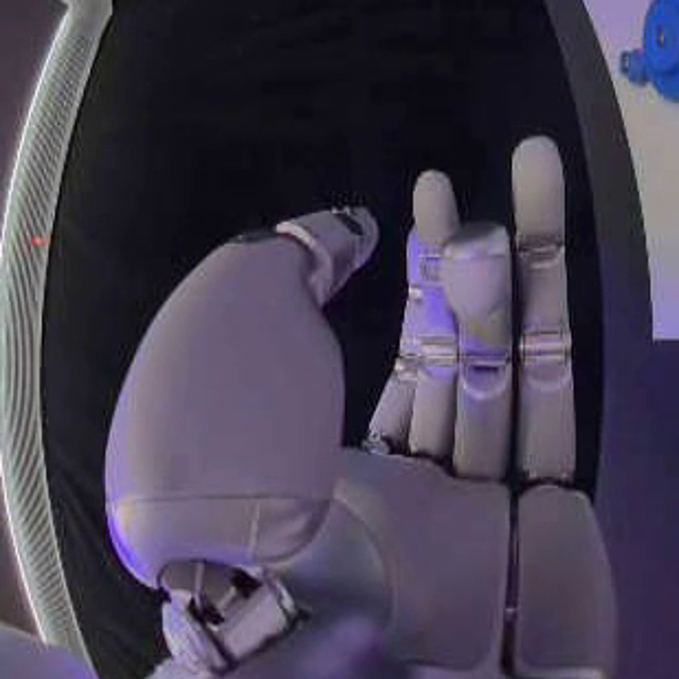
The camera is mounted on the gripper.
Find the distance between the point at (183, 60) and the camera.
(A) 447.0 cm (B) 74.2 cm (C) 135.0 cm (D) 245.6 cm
B

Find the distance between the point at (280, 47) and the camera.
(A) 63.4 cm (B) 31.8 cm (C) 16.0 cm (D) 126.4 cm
A

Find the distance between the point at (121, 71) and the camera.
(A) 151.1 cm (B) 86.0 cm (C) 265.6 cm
B

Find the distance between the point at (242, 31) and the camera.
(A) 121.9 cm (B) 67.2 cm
B

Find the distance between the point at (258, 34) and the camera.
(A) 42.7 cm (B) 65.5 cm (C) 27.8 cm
B

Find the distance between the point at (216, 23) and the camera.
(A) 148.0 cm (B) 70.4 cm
B

